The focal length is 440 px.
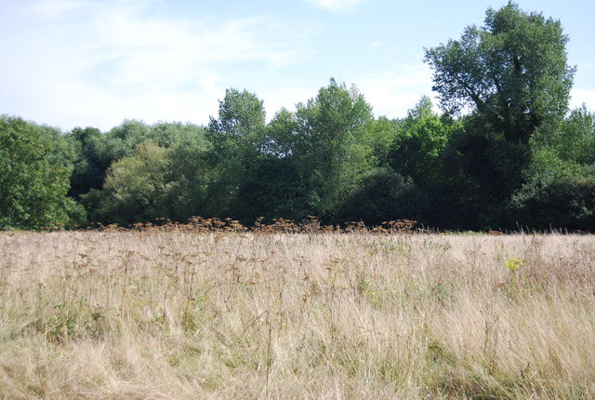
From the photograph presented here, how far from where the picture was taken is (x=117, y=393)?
3.47 metres

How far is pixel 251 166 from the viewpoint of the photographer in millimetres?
42500

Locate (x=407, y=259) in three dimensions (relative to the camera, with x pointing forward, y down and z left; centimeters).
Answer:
(768, 103, -193)

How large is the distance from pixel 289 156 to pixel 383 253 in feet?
111

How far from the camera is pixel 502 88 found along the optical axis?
96.1 ft

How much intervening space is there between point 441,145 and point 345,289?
39.0 meters

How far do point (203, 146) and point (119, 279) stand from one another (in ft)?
162

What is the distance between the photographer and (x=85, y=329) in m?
4.99

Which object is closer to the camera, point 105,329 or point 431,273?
point 105,329

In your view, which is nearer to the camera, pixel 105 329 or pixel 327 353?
pixel 327 353

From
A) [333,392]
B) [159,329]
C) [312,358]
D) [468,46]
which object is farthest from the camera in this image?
[468,46]

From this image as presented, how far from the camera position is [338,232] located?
1061 cm

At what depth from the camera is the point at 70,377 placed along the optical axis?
372 centimetres

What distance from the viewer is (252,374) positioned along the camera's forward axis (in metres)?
3.90

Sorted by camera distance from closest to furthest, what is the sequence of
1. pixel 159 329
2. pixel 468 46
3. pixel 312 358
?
1. pixel 312 358
2. pixel 159 329
3. pixel 468 46

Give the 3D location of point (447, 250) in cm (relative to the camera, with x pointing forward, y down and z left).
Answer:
(888, 102, -303)

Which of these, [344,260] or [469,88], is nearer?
[344,260]

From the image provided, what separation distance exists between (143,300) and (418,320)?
3.44 meters

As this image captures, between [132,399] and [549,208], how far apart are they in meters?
29.9

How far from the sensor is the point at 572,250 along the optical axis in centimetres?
855

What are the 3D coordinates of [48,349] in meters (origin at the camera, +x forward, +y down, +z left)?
(4.43, 1.50, 2.51)

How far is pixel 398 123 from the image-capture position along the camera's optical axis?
6669 cm

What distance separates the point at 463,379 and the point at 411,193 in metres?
31.4
